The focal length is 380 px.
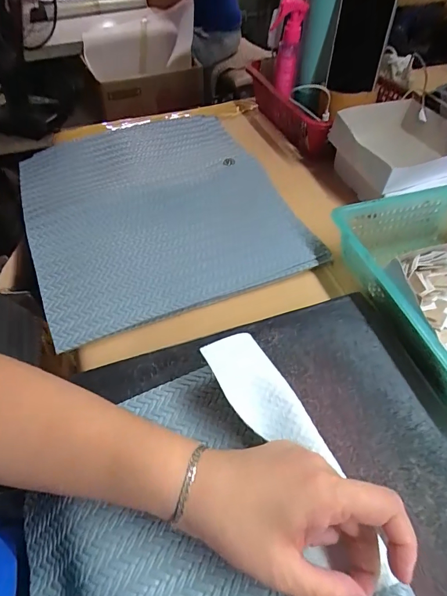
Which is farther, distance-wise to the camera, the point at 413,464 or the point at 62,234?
the point at 62,234

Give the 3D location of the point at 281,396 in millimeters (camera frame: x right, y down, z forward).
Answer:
(45, 76, 292)

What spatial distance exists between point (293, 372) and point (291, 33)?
516 millimetres

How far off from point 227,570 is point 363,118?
1.728 ft

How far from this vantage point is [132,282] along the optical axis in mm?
412

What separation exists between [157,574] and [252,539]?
7.3cm

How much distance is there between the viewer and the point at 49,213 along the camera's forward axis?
1.564ft

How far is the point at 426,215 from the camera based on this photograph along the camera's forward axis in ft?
1.46

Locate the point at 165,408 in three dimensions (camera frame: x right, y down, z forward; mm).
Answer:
(-48, 90, 310)

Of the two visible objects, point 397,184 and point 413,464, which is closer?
point 413,464

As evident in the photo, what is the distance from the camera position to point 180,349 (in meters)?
0.35

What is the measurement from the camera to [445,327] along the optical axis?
33.9cm

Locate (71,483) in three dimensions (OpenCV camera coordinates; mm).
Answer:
(-100, 122, 249)

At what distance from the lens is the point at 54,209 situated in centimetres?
48.3

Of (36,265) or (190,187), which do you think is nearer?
(36,265)

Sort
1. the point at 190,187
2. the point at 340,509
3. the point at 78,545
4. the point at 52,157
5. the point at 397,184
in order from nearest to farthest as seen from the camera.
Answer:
the point at 340,509 < the point at 78,545 < the point at 397,184 < the point at 190,187 < the point at 52,157

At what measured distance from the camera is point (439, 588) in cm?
23.6

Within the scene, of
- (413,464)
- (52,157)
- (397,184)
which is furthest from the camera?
(52,157)

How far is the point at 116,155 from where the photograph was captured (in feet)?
1.86

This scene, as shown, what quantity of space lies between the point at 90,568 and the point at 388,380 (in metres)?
0.26

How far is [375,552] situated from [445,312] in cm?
21.1

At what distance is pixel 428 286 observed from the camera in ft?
1.14

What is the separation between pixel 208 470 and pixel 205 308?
0.654 ft
